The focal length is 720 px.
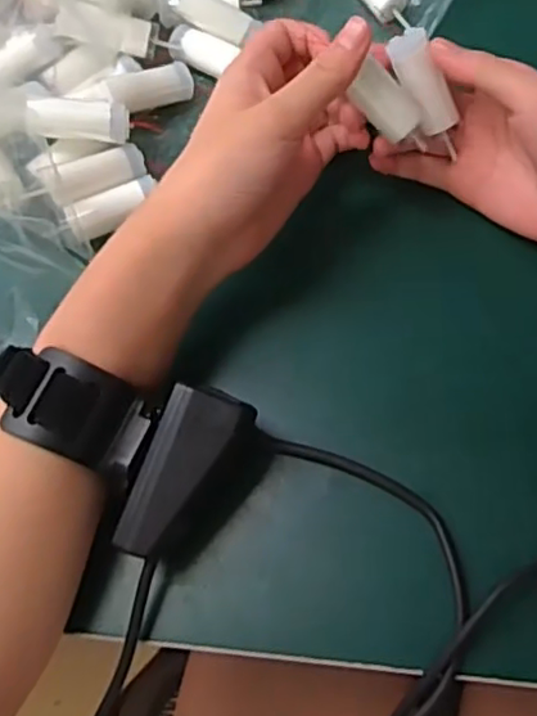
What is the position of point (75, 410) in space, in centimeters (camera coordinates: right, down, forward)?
(-7.3, 1.9, 29.0)

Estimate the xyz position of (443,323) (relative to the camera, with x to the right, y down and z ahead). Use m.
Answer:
(0.088, -0.018, 0.355)

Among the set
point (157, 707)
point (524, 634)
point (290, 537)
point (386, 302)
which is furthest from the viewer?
point (157, 707)

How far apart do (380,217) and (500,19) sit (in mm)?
186

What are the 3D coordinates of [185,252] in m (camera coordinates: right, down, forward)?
(-0.033, -0.044, 0.297)

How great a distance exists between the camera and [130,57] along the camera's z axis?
40.3 centimetres

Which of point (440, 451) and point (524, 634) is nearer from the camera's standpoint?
point (524, 634)

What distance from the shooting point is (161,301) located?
29.9 centimetres

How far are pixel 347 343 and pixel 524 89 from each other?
14.6cm

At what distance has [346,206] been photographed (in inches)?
14.86

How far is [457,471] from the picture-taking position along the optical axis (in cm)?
32.2

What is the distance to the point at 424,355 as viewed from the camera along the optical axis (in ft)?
1.152

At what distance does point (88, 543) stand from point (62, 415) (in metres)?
0.059

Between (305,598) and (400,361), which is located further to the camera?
(400,361)

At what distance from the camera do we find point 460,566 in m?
0.306

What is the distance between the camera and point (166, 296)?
30.0 cm

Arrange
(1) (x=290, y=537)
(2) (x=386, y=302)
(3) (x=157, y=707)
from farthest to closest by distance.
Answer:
1. (3) (x=157, y=707)
2. (2) (x=386, y=302)
3. (1) (x=290, y=537)

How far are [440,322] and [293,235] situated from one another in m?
0.089

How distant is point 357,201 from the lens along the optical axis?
377 millimetres

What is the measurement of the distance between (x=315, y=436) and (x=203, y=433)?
6.4cm

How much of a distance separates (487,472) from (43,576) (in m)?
0.187

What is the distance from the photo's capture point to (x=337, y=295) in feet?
1.215

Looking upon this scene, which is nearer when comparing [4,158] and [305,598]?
[305,598]
